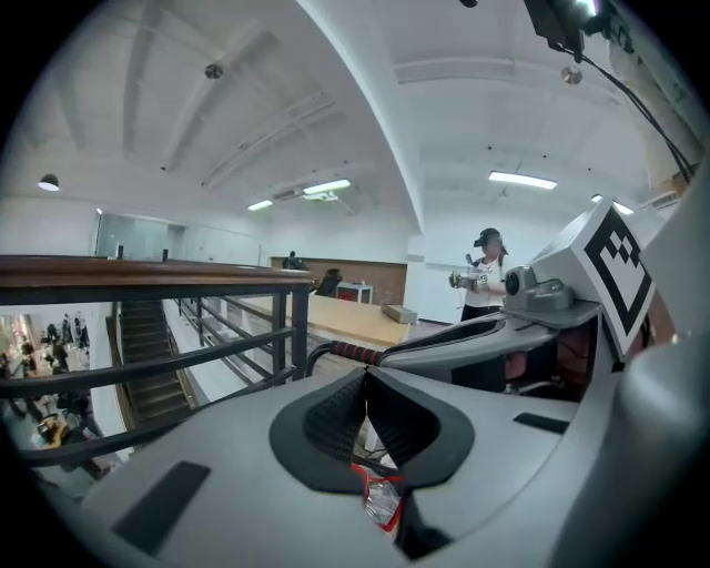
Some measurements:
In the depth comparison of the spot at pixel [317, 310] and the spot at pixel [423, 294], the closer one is the spot at pixel [317, 310].
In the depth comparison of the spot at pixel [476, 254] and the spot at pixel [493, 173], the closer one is the spot at pixel [493, 173].
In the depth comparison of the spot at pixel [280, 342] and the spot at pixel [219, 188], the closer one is the spot at pixel [280, 342].
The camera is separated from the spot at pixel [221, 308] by 1.87 m.
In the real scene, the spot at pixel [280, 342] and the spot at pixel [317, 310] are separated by 0.43 m, point to point.
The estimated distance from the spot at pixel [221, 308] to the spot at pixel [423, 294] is 4.01 m.
